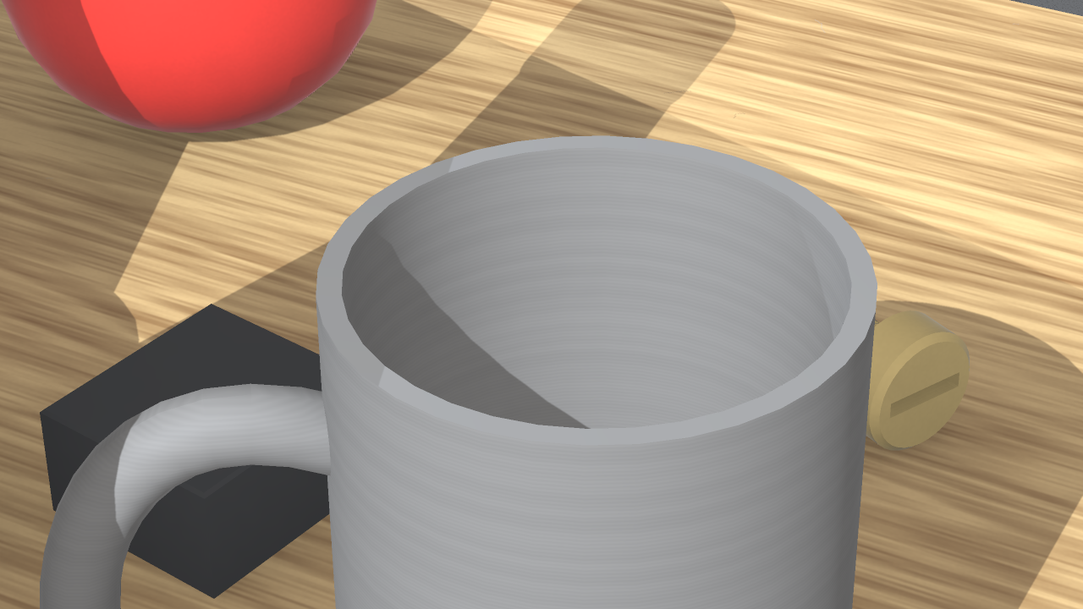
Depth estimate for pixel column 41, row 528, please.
17.1 inches.
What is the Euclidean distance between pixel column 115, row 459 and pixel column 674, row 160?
3.1 inches.
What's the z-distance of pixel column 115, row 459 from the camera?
12.3 inches.
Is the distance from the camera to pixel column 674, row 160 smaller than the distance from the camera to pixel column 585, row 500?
No.
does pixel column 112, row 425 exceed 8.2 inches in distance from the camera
Yes.
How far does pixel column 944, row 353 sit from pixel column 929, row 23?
6.1 inches.
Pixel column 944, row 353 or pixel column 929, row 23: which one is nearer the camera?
Pixel column 944, row 353.
